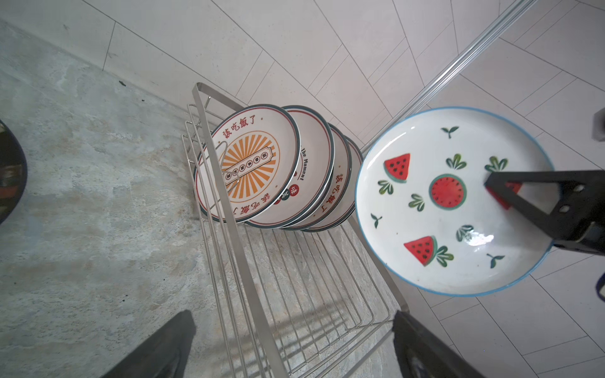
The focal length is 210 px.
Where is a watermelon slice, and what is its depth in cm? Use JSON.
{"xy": [398, 164], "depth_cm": 27.5}
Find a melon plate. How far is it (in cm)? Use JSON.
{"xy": [425, 202], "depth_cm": 26.6}
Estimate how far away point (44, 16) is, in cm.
32.6
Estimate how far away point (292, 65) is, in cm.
53.0
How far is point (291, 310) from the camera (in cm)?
33.1
